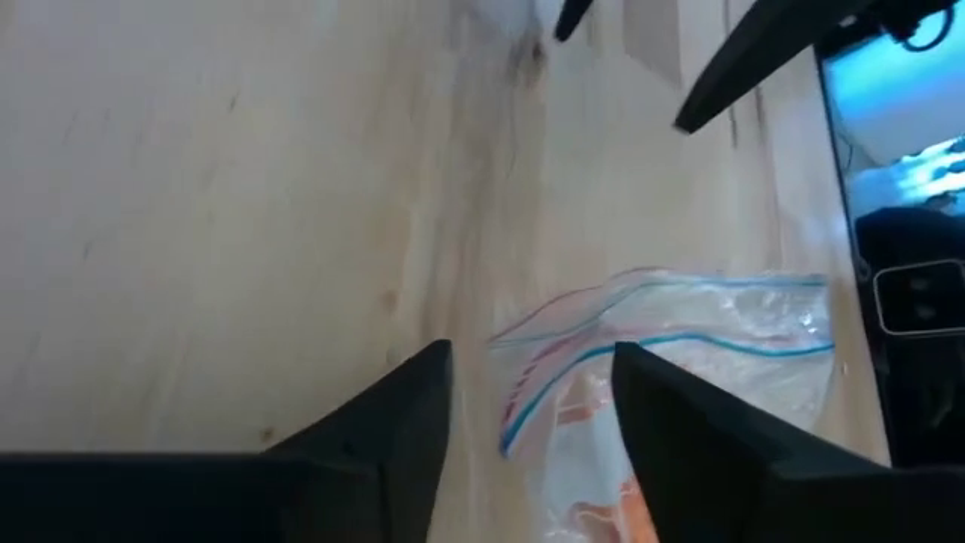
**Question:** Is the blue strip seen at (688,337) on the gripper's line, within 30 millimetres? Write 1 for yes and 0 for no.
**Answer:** 0

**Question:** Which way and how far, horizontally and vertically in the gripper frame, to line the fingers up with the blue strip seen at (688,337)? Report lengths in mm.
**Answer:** right 67 and down 31

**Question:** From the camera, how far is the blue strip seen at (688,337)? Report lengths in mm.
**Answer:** 187

